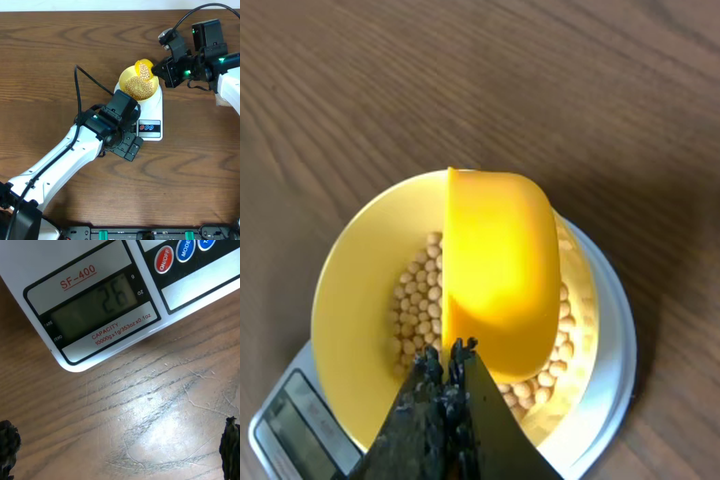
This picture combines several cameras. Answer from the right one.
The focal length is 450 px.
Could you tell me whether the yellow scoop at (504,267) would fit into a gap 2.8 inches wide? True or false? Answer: true
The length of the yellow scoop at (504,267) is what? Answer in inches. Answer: 2.3
